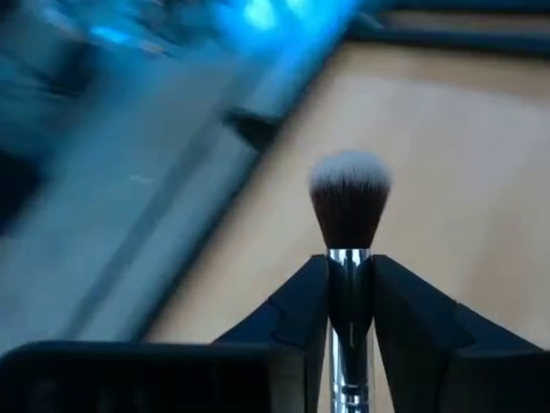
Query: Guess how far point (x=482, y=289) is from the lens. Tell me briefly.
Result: Measured from the camera, point (x=482, y=289) is 27.1 cm away.
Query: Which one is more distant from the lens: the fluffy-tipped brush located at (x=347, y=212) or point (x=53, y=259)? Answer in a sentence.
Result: Of the two, the fluffy-tipped brush located at (x=347, y=212) and point (x=53, y=259), the farther is point (x=53, y=259).
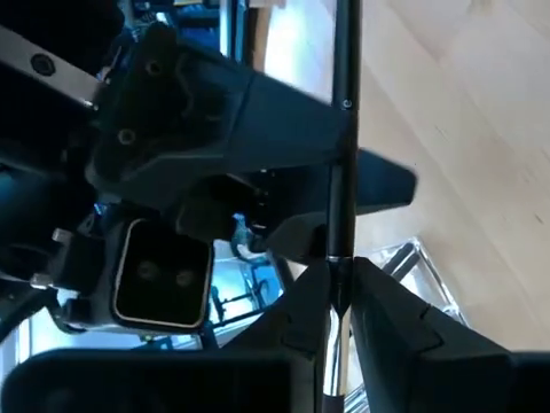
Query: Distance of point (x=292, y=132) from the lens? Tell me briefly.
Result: The camera sees point (x=292, y=132) at a depth of 9.8 cm.
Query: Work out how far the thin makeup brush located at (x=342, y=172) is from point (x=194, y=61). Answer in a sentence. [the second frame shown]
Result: A string stretched from the thin makeup brush located at (x=342, y=172) to point (x=194, y=61) would measure 5.6 cm.
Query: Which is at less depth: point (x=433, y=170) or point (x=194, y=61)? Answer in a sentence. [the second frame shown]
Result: Measured from the camera, the closer of point (x=433, y=170) and point (x=194, y=61) is point (x=194, y=61).
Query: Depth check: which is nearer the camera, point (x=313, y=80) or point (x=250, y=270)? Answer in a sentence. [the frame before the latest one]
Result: Of the two, point (x=313, y=80) and point (x=250, y=270), the one nearest the camera is point (x=250, y=270).
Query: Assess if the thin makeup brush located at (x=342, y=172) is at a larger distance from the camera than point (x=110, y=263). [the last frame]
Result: Nope.
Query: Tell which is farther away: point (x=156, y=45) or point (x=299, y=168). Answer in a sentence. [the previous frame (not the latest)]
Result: When point (x=156, y=45) and point (x=299, y=168) are compared by camera distance, the farther is point (x=156, y=45).
